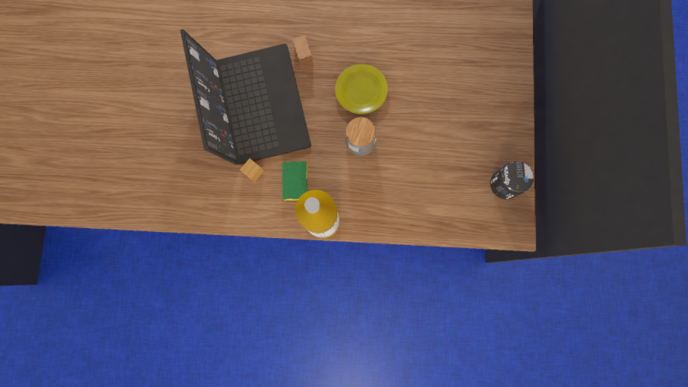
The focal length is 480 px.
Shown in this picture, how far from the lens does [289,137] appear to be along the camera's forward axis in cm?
129.6

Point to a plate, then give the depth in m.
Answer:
(361, 88), 1.321 m

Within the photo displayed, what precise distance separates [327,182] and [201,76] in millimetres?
413

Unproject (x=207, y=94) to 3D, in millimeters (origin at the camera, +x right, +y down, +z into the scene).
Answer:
(-339, -248, 1203)

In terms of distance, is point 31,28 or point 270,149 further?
point 31,28

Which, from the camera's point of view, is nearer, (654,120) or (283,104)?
(654,120)

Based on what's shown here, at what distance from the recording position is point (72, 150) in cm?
132.0

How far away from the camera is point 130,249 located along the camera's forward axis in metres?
1.982

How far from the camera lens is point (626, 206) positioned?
0.923 m

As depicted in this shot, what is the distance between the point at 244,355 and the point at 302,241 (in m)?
0.498

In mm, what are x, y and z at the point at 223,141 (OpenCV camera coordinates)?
(-305, -131, 1225)

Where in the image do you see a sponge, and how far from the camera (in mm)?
[294, 180], 1262 mm

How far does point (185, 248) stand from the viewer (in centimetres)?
197.6

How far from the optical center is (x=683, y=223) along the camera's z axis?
0.782 meters

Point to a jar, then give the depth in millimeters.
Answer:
(511, 180), 1165 millimeters

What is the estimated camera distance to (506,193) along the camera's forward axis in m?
1.198

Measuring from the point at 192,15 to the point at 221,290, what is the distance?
1.064 m

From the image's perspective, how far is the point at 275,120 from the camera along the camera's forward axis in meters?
1.305

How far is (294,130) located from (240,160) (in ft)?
0.539

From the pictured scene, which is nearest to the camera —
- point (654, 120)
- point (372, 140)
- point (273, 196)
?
point (654, 120)
